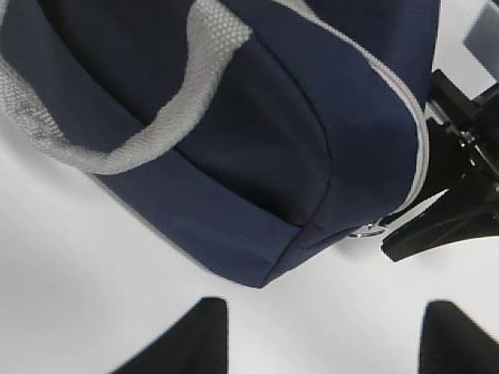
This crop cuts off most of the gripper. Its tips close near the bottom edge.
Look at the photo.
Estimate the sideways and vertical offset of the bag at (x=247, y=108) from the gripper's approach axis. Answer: left by 2.9 centimetres; up by 4.0 centimetres
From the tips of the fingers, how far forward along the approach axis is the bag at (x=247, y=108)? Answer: about 9.9 centimetres
